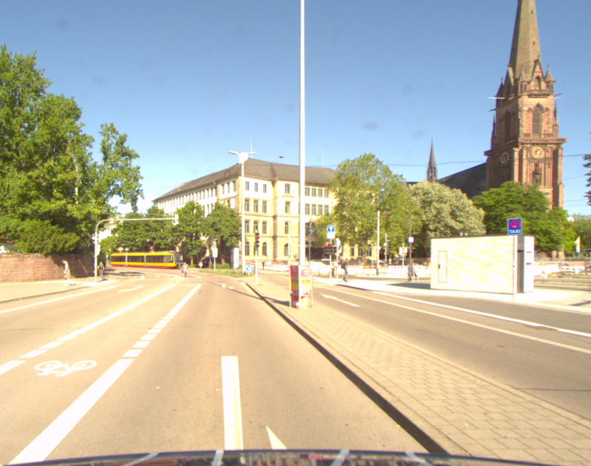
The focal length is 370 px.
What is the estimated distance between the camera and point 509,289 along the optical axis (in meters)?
19.5

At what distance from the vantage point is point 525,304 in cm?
1582

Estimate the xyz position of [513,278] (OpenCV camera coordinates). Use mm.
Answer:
(9664, 2244, 19408)

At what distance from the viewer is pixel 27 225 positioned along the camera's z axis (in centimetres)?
2725

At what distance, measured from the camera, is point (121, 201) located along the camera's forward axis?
33904mm

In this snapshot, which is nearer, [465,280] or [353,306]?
[353,306]

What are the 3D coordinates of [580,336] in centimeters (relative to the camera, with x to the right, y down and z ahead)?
(634, 245, 988)

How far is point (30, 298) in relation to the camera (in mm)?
15491

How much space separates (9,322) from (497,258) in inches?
815

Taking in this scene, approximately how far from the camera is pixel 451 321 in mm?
11268

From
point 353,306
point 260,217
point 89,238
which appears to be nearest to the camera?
point 353,306

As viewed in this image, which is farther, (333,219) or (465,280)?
(333,219)

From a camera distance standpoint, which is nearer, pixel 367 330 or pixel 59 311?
pixel 367 330

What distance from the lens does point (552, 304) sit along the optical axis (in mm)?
16620

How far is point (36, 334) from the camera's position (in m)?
7.85

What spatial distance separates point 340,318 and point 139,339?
5.61 metres

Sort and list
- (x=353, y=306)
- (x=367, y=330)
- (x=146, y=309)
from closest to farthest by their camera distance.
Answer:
1. (x=367, y=330)
2. (x=146, y=309)
3. (x=353, y=306)

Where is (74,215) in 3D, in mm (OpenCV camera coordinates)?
(-18273, -1534, 27693)

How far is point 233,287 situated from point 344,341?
1668 centimetres

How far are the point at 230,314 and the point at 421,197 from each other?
2572 inches

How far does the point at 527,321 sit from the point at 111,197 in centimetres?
3327

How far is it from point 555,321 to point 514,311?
214cm

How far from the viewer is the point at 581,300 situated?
61.7 ft
